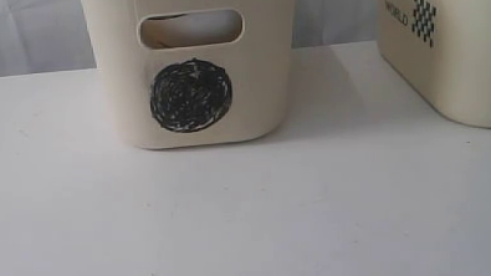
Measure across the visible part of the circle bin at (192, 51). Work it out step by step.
True span ~ 15.5 cm
Opposite edges: (92, 46), (290, 46)
Span in the image = 290 - 92 = 198 px
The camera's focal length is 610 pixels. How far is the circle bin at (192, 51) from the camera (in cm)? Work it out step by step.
Distance = focal length * true span / span in the image = 610 * 15.5 / 198 = 47.8 cm
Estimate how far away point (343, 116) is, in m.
0.556
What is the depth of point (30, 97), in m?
0.660
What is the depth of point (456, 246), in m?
0.391
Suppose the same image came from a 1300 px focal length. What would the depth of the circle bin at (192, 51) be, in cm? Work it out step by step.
Distance = focal length * true span / span in the image = 1300 * 15.5 / 198 = 101.8 cm
